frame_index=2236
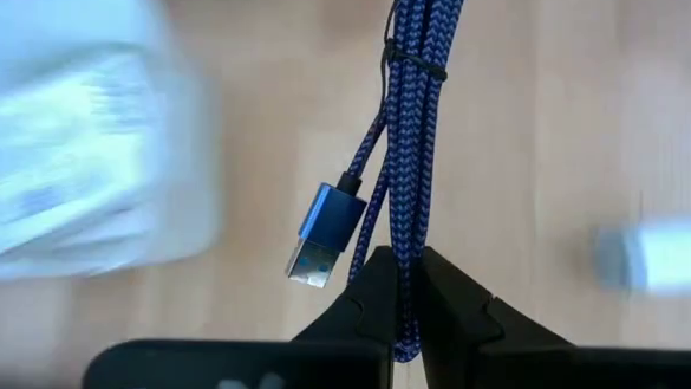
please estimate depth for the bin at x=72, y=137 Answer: 208 mm
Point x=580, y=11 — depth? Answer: 225 mm
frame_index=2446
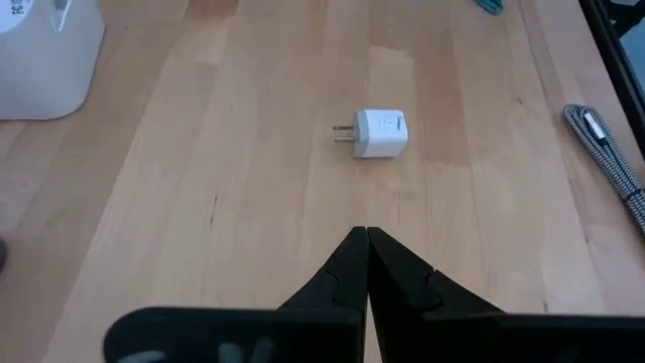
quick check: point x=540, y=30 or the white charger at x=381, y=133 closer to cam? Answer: the white charger at x=381, y=133
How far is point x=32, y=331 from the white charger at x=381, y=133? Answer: 256 mm
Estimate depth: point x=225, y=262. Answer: 222 mm
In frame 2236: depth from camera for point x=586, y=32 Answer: 222 mm
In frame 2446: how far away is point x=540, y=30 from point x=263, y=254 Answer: 415 mm
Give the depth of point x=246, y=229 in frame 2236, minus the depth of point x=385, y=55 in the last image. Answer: -104 mm
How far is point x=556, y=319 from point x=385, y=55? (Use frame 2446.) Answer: 334 mm
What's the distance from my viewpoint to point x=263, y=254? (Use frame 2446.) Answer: 228 mm
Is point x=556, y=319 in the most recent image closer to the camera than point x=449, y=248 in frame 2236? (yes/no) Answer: yes
